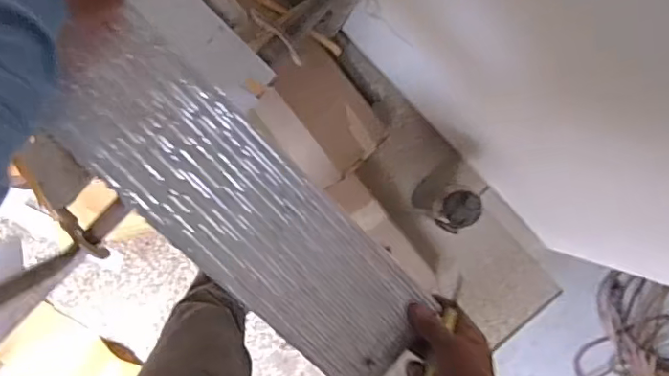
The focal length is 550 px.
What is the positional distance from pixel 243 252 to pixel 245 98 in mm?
272

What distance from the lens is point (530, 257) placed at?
1.282 meters

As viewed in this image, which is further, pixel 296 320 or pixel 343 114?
pixel 343 114

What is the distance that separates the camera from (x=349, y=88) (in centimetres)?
118.3

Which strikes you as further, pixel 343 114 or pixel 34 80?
pixel 343 114

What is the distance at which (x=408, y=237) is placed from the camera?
126.0cm

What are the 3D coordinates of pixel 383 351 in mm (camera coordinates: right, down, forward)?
(48, 173, 590)

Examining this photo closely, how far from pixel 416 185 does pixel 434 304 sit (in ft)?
2.209

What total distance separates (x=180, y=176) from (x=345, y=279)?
0.202 m

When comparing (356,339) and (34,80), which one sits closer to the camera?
(34,80)

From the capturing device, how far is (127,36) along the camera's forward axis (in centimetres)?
49.8

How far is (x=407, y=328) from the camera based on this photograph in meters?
0.601

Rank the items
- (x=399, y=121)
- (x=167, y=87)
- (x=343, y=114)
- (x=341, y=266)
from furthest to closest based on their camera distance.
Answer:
(x=399, y=121), (x=343, y=114), (x=341, y=266), (x=167, y=87)

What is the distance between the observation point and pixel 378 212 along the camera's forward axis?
1.188 m

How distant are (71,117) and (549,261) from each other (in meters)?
1.088

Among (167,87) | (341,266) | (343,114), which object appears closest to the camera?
(167,87)

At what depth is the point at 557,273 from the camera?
4.214 ft

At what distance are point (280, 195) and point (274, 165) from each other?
3.1 centimetres

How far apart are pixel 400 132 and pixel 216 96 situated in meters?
0.774

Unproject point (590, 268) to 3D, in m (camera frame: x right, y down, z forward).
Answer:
(0.531, 0.174, 1.278)

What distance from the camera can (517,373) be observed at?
130.7cm

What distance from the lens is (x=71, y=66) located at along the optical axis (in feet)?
1.575

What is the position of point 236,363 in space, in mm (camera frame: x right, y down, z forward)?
(-131, 231, 700)
